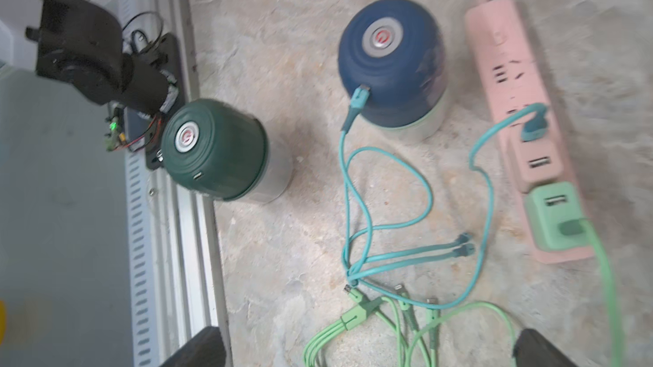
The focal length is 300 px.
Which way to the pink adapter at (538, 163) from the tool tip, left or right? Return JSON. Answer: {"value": "right"}
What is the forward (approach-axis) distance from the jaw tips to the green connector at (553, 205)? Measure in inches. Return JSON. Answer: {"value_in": 4.3}
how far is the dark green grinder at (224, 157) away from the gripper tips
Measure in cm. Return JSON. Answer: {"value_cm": 22.3}
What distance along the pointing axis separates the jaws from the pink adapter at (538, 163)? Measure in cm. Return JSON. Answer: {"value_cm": 12.6}
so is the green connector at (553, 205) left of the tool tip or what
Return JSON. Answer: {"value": false}
